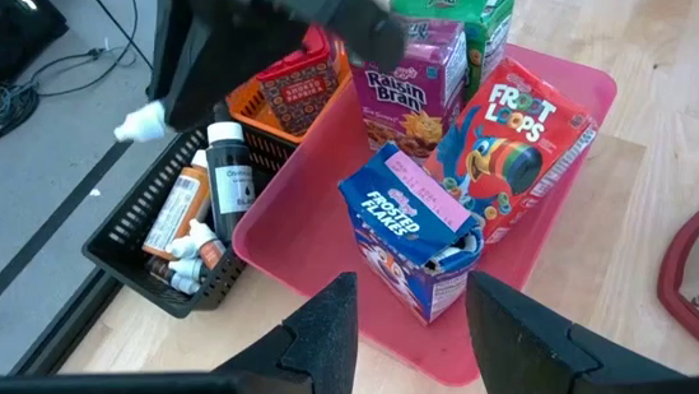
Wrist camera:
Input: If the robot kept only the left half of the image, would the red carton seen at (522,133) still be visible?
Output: no
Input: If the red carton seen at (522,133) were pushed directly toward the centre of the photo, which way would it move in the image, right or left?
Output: left
